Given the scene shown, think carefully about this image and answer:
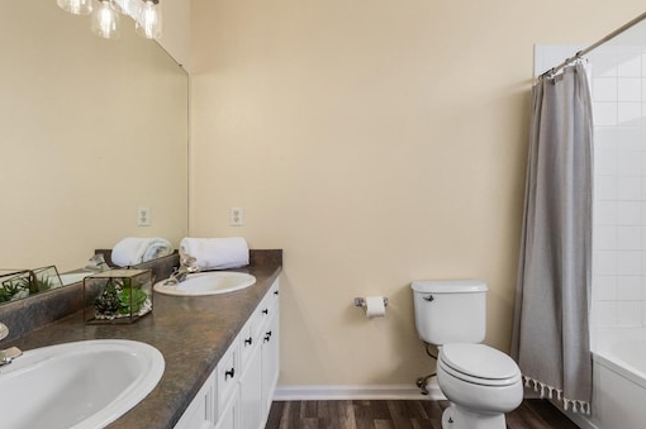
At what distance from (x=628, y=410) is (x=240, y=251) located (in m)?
2.00

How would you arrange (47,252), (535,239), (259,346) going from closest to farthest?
(47,252) < (259,346) < (535,239)

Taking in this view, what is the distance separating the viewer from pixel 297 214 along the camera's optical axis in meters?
1.84

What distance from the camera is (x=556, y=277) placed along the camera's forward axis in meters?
1.60

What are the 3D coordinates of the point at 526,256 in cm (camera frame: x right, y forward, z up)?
(117, 172, -24)

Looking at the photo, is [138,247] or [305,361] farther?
[305,361]

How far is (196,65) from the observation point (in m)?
1.86

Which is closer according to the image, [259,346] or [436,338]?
[259,346]

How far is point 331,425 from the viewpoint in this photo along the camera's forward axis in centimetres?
160

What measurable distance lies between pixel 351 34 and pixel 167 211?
1492 millimetres

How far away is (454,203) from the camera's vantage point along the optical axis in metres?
1.83

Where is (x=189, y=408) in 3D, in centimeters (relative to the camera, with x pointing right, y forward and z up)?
(-29, 66, -42)

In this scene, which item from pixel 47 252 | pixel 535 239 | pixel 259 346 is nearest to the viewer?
pixel 47 252

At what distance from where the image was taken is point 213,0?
184cm

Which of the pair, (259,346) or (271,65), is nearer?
(259,346)

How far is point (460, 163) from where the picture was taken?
1826 millimetres

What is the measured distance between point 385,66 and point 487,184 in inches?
37.3

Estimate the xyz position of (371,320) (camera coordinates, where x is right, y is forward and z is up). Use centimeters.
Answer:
(30, 185, -65)

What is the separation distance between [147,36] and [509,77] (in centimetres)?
194

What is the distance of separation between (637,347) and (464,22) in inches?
83.4

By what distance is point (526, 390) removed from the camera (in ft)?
5.97

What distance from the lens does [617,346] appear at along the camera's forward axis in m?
1.66

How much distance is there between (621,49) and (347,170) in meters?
1.73
